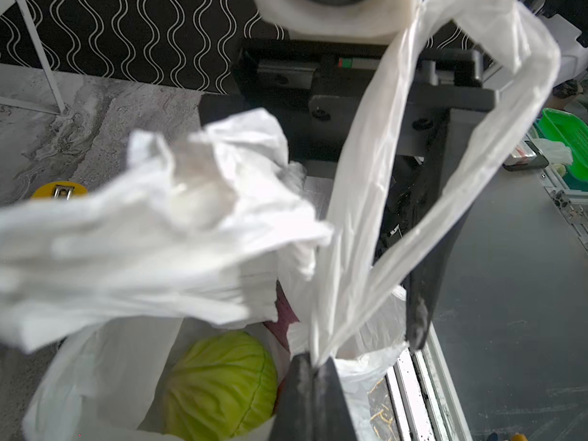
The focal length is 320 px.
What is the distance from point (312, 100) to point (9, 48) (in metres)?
0.671

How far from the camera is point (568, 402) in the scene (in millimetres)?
431

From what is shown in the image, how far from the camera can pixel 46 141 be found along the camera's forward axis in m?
0.447

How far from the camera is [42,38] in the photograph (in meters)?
0.527

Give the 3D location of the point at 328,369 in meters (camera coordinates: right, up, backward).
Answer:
(0.009, -0.034, -0.083)

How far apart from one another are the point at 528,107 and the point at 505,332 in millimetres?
483

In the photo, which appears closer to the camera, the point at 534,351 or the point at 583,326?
the point at 534,351

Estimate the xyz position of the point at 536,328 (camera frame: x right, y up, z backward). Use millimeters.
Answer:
(372, -153, -479)

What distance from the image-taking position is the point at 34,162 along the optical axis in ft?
1.405

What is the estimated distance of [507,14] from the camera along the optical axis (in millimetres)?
85

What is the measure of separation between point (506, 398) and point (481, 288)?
14.2cm

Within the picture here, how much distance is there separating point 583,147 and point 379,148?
174.8 centimetres

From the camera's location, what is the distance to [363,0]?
7.5 centimetres

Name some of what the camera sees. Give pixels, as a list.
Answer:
- green cabbage [221, 387]

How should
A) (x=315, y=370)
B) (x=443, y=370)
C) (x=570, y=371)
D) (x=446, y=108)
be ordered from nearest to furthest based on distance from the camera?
(x=315, y=370), (x=446, y=108), (x=443, y=370), (x=570, y=371)

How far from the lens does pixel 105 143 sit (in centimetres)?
46.8

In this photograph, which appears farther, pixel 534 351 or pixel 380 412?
pixel 534 351

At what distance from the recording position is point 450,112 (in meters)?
0.108
